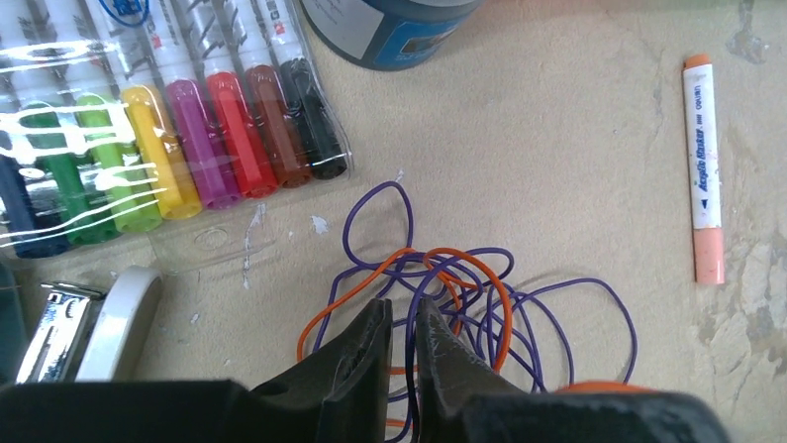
How far into the scene is the paint jar at <386, 31>, counting from the camera? (in millimeters) 138 mm.
Which way should the end effector shift to line up with the marker pack, left or right? Left.
The marker pack: how far in front of the fingers, along the direction the hand points? (in millimeters) 34 mm.
